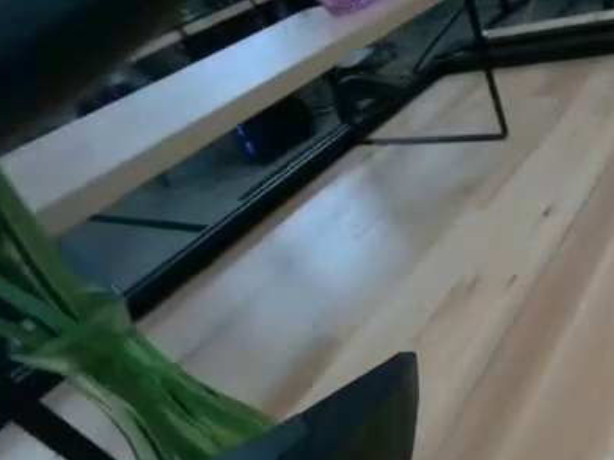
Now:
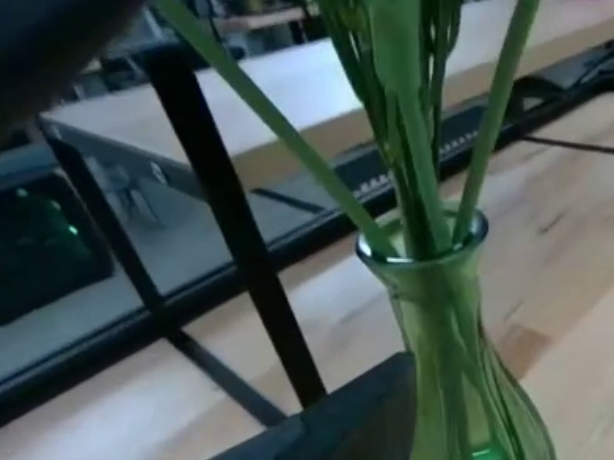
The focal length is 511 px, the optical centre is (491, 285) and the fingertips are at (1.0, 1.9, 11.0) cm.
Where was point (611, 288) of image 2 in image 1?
[403, 280]
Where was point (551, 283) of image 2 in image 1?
[356, 287]
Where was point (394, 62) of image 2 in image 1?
out of view
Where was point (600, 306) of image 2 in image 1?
[391, 300]
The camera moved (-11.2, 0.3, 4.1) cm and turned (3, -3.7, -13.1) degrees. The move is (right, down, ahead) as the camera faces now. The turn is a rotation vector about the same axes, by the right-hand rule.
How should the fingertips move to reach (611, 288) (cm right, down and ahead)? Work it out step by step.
In image 1: (403, 280)
Lens distortion: small
Without the rotation = (403, 280) rotated by (-3, 3.7, 13.1) degrees = (437, 291)
Disparity in x = 437 − 611 = -174 px
Pixels from centre = 437 − 491 = -54 px
Depth = (focal length × move right − pixels from centre × move ahead) / disparity = (511 × (-11.2) − (-54) × 4.1) / (-174) = (-5723.2 − (-221.4)) / (-174) = -5501.8 / (-174) = 31.6 cm
Right of the camera = (x − centre x) × depth / focal length = (611 − 491) × 31.6 / 511 = 7.4 cm
Down from the camera = (y − centre y) × depth / focal length = (288 − 285) × 31.6 / 511 = 0.2 cm
From the fingertips = (right, down, depth) − fingertips = (7.4, 0.2, 31.6) − (1.0, 1.9, 11.0) = (6.4, -1.7, 20.6) cm
Between the fingers? no
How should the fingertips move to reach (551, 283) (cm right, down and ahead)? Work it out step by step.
In image 1: (356, 287)
Lens distortion: small
Without the rotation = (356, 287) rotated by (-3, 3.7, 13.1) degrees = (390, 287)
Disparity in x = 390 − 551 = -161 px
Pixels from centre = 390 − 491 = -101 px
Depth = (focal length × move right − pixels from centre × move ahead) / disparity = (511 × (-11.2) − (-101) × 4.1) / (-161) = (-5723.2 − (-414.1)) / (-161) = -5309.1 / (-161) = 33.0 cm
Right of the camera = (x − centre x) × depth / focal length = (551 − 491) × 33.0 / 511 = 3.9 cm
Down from the camera = (y − centre y) × depth / focal length = (283 − 285) × 33.0 / 511 = -0.1 cm
From the fingertips = (right, down, depth) − fingertips = (3.9, -0.1, 33.0) − (1.0, 1.9, 11.0) = (2.9, -2.0, 22.0) cm
Between the fingers? no
